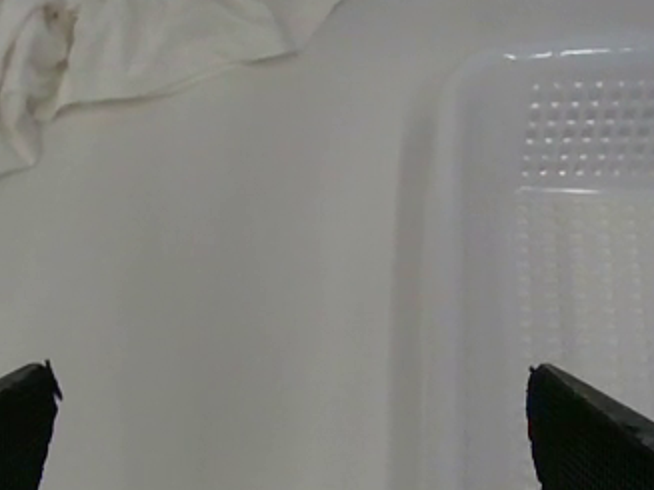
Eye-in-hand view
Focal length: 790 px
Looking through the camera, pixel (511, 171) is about 488 millimetres away.
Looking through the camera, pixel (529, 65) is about 422 millimetres away.
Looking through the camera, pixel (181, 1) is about 561 millimetres away.
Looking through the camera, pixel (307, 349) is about 478 millimetres away.
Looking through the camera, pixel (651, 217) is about 484 millimetres away.
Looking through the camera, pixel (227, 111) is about 553 millimetres away.
